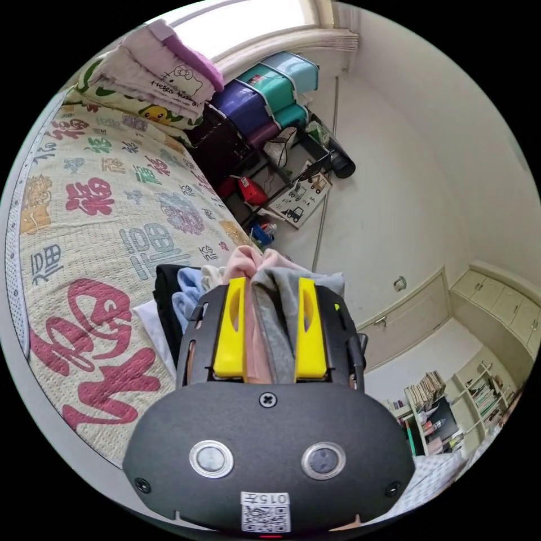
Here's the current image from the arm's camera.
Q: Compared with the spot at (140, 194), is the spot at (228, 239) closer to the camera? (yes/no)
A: no
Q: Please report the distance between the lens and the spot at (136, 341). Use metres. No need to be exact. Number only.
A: 0.2
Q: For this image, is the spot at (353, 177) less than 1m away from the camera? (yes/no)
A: no
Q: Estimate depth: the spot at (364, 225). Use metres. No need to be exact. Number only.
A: 1.9
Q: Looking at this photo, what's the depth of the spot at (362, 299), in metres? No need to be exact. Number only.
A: 2.3
